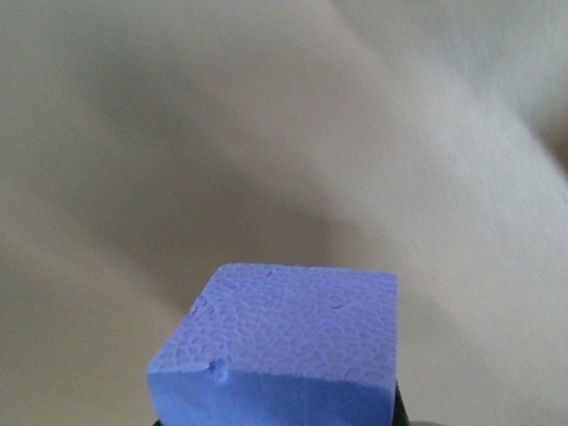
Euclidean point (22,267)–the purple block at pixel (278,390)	181 millimetres.
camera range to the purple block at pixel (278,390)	107 millimetres.
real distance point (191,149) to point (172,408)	122 millimetres.
